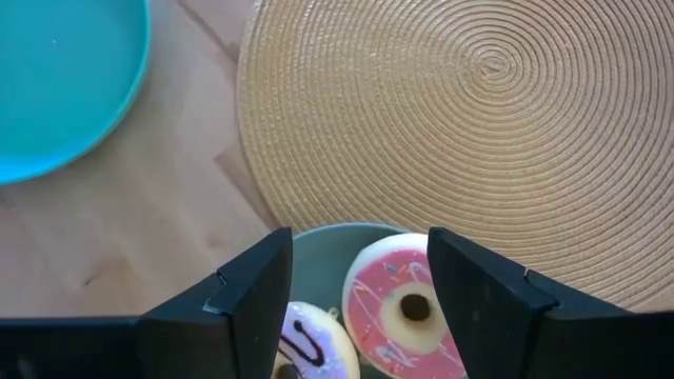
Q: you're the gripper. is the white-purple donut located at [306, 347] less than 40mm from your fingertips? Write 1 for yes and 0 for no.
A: 0
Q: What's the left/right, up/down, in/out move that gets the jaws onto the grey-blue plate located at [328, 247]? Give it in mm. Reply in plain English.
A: To get to the grey-blue plate located at [328, 247]: 16mm left, 54mm down and 93mm forward.
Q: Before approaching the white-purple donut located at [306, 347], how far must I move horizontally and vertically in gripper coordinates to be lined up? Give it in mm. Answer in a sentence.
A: To center the white-purple donut located at [306, 347] on the tool axis, the gripper moves 26mm left and 85mm down.
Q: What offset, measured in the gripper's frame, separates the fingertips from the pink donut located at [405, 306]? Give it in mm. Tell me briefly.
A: About 28mm right, 71mm down and 58mm forward.
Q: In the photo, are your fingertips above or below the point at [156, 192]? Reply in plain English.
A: The fingertips appear below the point at [156, 192] in the photo.
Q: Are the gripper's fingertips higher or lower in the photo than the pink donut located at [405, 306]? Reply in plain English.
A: In the photo, the gripper's fingertips appear higher than the pink donut located at [405, 306].
